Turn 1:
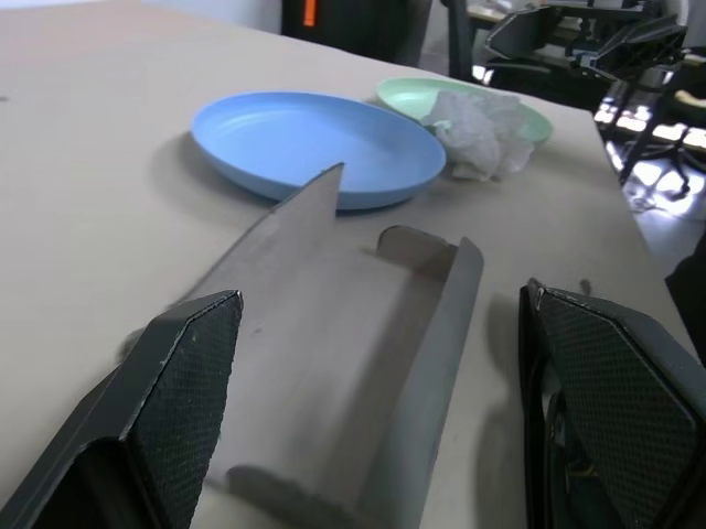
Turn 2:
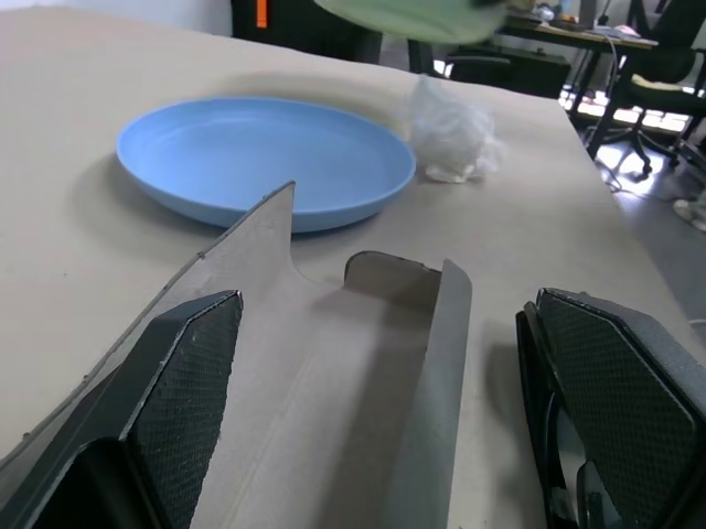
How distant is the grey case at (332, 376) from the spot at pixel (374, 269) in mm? 48 mm
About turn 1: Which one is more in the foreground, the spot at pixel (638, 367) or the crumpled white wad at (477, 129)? The spot at pixel (638, 367)
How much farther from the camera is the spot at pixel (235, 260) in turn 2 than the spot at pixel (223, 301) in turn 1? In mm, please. 27 mm
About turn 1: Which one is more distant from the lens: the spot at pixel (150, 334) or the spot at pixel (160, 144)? The spot at pixel (160, 144)
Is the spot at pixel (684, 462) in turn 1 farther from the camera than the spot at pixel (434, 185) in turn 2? Nope
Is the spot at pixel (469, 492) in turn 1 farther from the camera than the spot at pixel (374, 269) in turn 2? Nope
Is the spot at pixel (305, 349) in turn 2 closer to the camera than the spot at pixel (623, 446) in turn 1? Nope
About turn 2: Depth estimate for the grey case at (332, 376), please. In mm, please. 143 mm
